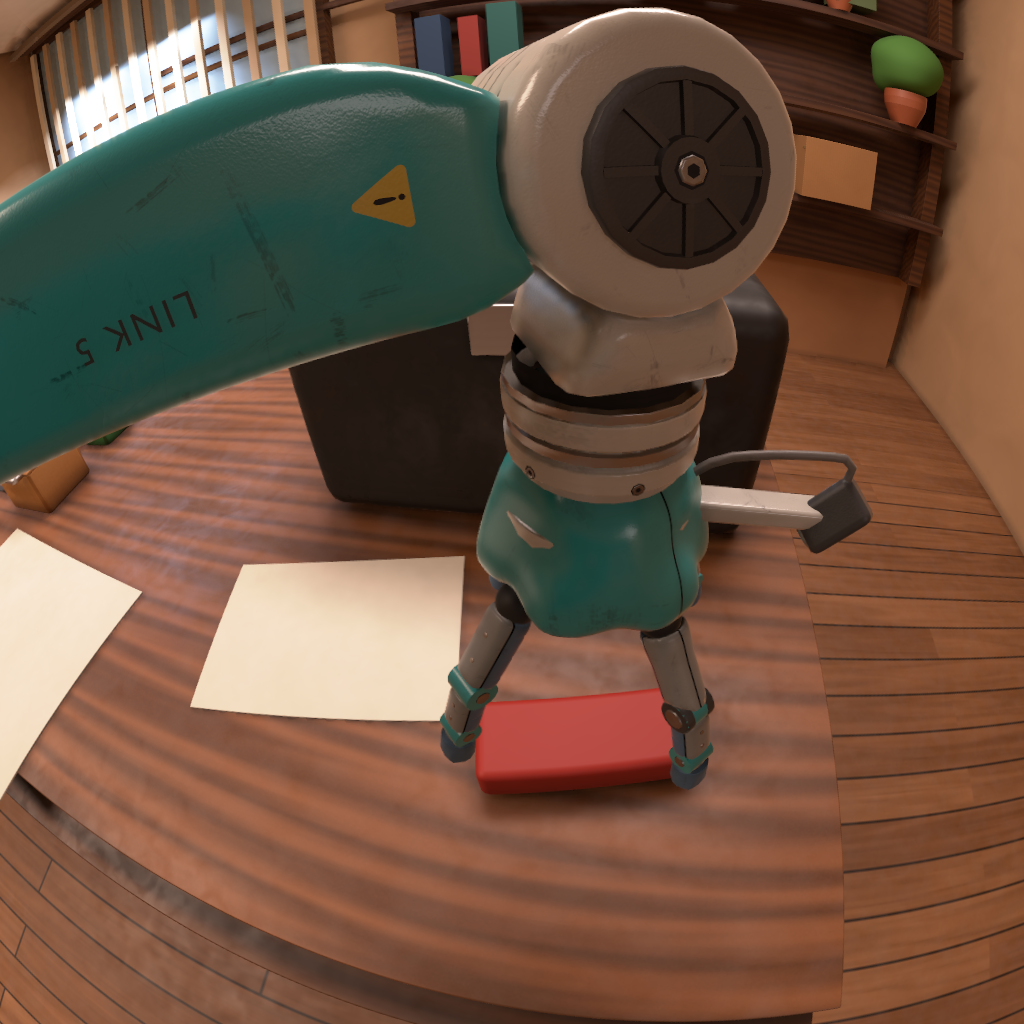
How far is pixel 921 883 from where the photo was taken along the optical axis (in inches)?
28.73

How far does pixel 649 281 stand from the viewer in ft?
0.311

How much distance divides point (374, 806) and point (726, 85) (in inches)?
18.47

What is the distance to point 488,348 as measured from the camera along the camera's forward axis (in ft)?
1.508

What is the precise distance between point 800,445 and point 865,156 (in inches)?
53.87

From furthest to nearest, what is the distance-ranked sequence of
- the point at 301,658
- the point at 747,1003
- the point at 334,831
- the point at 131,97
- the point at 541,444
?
the point at 131,97 → the point at 301,658 → the point at 334,831 → the point at 747,1003 → the point at 541,444

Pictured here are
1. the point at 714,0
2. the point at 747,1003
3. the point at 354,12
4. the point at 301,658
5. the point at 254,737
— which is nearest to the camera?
the point at 747,1003

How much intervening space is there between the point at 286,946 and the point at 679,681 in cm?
42.6

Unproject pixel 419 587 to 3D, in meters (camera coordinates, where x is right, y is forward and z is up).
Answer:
(-0.099, 0.549, -0.080)

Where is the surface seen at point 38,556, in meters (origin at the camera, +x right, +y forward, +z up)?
(-0.786, 0.619, -0.074)

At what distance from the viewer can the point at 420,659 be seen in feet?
1.580

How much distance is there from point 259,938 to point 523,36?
2.847 metres

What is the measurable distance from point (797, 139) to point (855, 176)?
0.306 m

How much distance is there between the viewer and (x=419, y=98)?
66 mm

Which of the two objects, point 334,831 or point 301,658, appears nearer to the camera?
point 334,831

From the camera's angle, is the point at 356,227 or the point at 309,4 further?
the point at 309,4

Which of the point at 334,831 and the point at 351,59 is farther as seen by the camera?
the point at 351,59

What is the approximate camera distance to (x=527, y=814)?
368mm

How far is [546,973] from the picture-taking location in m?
0.270

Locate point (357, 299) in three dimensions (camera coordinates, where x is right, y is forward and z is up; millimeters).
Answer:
(-28, 87, 38)

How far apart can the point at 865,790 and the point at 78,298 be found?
4.817ft

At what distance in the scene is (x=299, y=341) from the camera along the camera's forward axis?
8.9 centimetres

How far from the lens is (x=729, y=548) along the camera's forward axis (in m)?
0.565
